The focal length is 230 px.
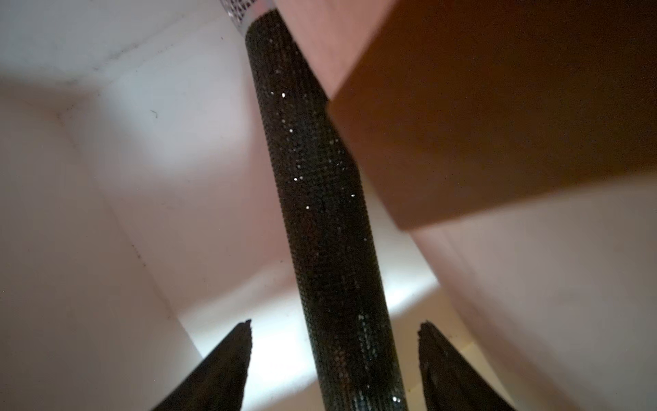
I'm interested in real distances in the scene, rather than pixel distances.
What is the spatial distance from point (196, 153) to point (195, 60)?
0.048 m

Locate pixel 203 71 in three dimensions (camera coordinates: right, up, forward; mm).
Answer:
(-73, 69, 131)

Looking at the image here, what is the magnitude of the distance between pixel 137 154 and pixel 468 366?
0.595 ft

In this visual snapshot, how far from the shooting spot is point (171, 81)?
0.130 meters

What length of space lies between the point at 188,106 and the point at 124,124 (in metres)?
0.037

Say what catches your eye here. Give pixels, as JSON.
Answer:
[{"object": "drawer", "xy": [106, 248]}]

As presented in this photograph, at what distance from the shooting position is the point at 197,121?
0.134 m

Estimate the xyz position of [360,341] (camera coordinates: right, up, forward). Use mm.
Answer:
(13, -56, 97)

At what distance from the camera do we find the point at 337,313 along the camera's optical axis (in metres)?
0.099

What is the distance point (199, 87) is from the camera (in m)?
0.132

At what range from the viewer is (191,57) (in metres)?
0.130

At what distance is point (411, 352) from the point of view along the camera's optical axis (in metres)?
0.156

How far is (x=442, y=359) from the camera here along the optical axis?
2.74 inches

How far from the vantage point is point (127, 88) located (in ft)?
0.419

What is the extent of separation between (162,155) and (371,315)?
141 millimetres
